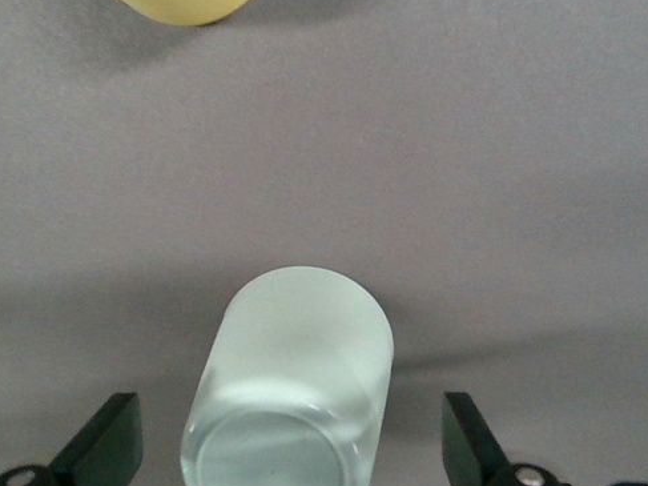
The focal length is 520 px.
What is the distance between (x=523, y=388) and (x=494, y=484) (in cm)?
13.8

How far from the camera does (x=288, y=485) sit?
0.150 m

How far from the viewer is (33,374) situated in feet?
0.800

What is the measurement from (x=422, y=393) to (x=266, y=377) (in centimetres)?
10.7

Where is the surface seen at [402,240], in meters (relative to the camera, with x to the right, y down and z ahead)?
(0.033, -0.001, 0.218)

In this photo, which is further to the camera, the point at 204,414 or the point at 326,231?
the point at 326,231

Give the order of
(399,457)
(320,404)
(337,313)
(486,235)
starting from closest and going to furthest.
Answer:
1. (320,404)
2. (337,313)
3. (486,235)
4. (399,457)

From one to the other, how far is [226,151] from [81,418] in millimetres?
150

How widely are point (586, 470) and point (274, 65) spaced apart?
227 millimetres

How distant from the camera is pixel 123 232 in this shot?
22.4 centimetres

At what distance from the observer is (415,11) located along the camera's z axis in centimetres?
19.5

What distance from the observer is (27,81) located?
21.0 centimetres

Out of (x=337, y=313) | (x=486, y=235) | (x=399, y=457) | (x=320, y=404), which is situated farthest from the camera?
(x=399, y=457)

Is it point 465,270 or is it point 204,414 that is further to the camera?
point 465,270

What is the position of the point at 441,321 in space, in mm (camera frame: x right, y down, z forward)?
(51, 34, 226)

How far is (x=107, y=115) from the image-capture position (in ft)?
0.694

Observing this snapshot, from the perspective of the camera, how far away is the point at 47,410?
0.248 metres

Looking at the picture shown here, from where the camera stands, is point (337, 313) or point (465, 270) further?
point (465, 270)

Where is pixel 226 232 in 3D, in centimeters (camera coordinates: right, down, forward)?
(-4.2, -0.5, 22.1)

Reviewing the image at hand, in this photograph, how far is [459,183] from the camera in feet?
0.690

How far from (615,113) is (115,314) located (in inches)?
8.96

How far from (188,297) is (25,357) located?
8.7 centimetres

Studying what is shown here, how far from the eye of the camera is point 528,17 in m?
0.193
